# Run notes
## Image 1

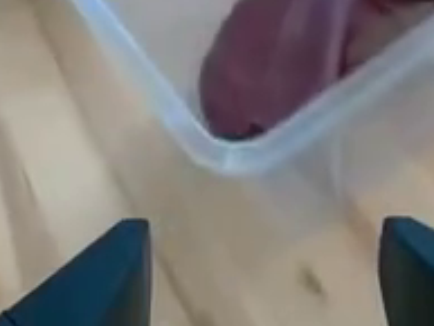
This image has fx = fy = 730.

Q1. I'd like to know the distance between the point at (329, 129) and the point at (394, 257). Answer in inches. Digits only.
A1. 8.2

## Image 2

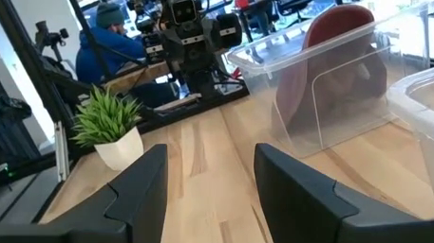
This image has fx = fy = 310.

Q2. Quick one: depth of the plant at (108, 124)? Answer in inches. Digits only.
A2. 22.5

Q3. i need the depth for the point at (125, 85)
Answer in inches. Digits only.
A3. 71.8

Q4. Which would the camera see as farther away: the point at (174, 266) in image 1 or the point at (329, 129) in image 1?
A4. point at (174, 266) in image 1

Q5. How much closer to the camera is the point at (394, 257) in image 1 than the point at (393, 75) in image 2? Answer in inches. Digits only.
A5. 13.0

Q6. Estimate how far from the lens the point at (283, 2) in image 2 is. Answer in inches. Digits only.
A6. 168.0

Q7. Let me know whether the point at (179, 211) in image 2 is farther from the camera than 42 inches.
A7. Nope

